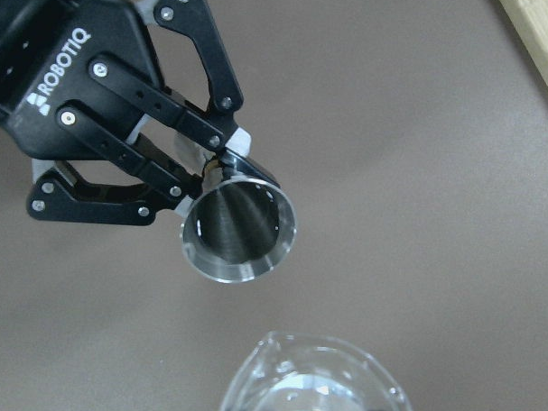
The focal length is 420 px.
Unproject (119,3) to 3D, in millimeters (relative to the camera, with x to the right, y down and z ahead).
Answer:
(-53, -70, 142)

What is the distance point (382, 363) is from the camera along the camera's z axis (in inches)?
14.17

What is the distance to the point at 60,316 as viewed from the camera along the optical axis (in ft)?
1.17

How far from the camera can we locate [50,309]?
0.36 meters

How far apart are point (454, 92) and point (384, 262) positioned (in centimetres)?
15.2

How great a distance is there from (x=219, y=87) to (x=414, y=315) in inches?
11.06

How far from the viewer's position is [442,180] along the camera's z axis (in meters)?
0.35

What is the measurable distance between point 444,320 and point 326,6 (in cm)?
27.9

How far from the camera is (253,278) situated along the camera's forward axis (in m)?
0.15

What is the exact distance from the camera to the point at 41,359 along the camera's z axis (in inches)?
14.19

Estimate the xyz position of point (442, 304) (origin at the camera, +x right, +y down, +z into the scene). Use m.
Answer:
(0.143, 0.084, 0.356)

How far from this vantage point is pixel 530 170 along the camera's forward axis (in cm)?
34.7

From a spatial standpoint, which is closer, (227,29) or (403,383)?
(227,29)

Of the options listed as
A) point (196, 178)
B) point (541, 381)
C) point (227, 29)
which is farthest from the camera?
point (541, 381)

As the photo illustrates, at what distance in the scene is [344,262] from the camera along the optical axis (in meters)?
0.35

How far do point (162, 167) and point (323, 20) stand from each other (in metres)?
0.24

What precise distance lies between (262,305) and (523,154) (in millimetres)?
250

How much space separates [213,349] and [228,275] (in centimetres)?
23.4

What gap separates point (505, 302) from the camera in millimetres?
356

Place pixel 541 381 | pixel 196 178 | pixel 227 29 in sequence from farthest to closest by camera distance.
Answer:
pixel 541 381 → pixel 227 29 → pixel 196 178

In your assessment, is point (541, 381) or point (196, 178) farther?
point (541, 381)

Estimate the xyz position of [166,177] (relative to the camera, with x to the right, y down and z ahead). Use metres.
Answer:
(-0.042, -0.011, 0.163)
